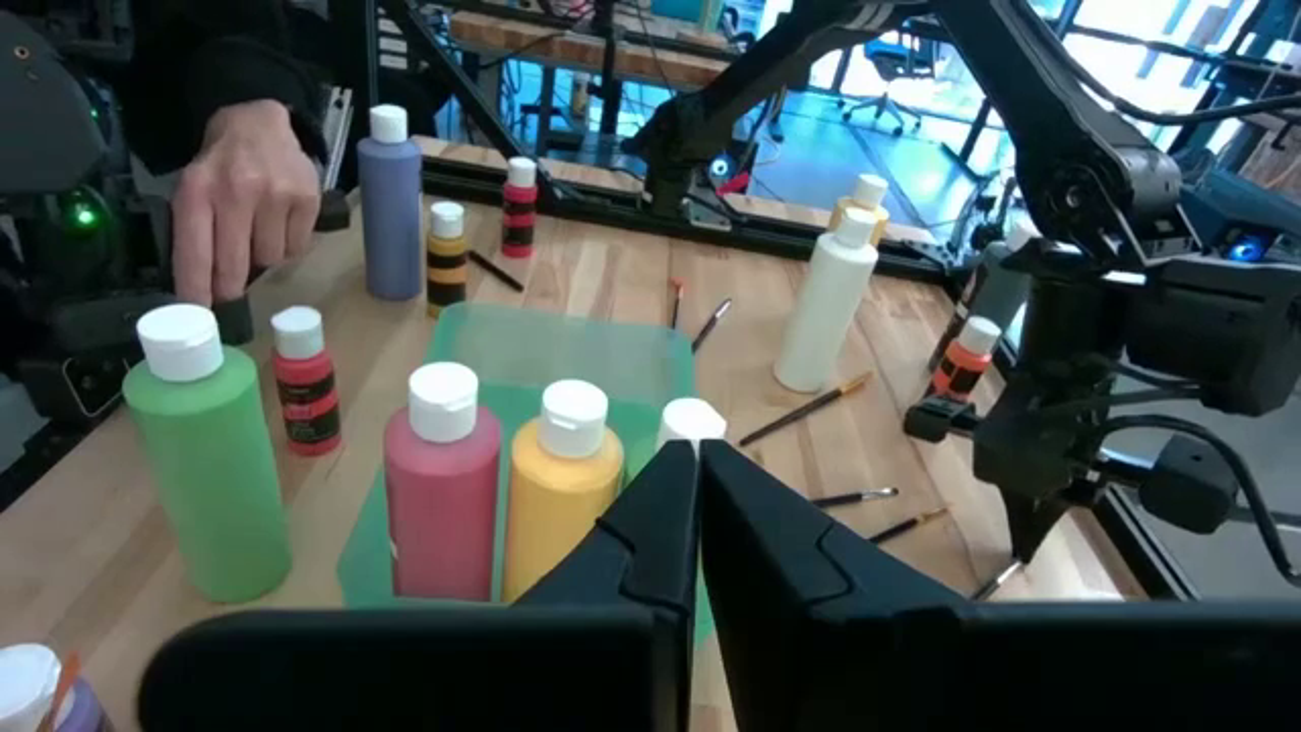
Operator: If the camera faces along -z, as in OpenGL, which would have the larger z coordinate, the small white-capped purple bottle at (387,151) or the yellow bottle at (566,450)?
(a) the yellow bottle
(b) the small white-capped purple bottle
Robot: a
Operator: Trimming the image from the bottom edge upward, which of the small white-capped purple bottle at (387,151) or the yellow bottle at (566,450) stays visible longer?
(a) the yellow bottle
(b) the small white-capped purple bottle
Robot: b
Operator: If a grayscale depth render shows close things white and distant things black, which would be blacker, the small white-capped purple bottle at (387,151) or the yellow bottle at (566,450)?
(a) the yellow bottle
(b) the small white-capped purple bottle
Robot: b
